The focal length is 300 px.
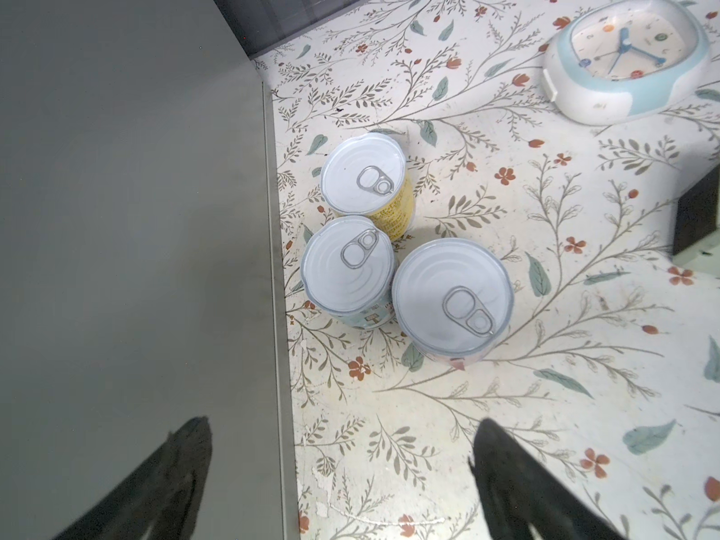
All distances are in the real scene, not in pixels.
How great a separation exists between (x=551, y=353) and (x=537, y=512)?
0.621 feet

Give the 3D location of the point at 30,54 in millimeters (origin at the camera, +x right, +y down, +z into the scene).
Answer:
(-147, -90, 123)

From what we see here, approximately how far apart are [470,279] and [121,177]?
21.3cm

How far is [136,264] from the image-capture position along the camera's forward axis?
0.15 m

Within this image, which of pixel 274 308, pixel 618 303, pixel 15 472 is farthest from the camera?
pixel 274 308

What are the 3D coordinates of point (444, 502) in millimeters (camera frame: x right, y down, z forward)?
(58, 151, 218)

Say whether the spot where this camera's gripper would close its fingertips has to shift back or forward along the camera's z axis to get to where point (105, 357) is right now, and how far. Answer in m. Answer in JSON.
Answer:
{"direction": "forward", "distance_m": 0.034}

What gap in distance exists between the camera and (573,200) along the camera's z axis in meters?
0.26

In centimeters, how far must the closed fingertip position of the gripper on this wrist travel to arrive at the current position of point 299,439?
18.9

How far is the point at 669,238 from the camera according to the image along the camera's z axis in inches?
9.15

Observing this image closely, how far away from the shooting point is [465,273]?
205 millimetres

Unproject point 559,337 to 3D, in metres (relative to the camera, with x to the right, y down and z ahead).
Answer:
(0.145, 0.046, 0.231)

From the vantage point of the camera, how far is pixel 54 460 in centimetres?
10.5

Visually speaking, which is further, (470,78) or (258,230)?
(470,78)

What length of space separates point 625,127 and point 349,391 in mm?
312

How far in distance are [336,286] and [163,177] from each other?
135 mm

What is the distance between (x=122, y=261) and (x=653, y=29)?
415mm

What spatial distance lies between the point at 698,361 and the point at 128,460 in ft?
1.07

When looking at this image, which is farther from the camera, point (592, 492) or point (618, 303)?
point (618, 303)

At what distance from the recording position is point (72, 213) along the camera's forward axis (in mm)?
128

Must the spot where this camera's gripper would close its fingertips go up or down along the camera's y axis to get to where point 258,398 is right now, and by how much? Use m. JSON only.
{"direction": "down", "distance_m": 0.045}

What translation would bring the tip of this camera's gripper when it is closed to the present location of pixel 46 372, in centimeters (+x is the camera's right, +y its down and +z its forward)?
(-11.1, -1.2, 1.2)

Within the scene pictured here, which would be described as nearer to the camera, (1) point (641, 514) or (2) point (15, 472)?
(2) point (15, 472)

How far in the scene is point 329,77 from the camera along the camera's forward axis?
0.40 metres

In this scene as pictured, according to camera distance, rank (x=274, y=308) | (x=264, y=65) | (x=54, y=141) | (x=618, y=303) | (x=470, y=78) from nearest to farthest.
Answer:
(x=54, y=141) → (x=618, y=303) → (x=274, y=308) → (x=470, y=78) → (x=264, y=65)

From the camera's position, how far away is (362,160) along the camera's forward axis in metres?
0.26

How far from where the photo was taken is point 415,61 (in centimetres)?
35.9
